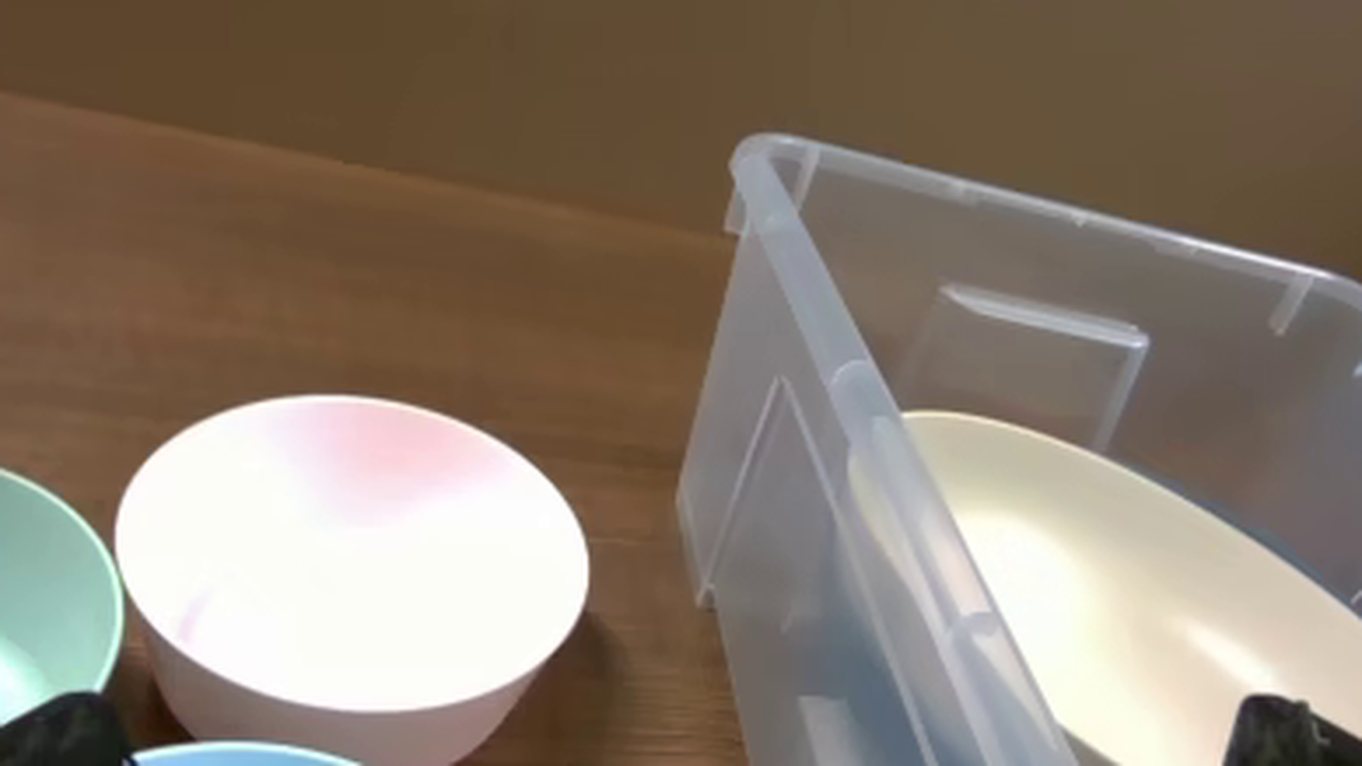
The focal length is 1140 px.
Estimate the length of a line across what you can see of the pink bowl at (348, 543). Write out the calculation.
Physical size ≈ 11.3 cm
Edges: (118, 532), (571, 626)
Size in pixels = √((571 − 118)² + (626 − 532)²) = 463 px
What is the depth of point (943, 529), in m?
0.22
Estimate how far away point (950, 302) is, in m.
0.42
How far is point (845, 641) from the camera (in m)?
0.27
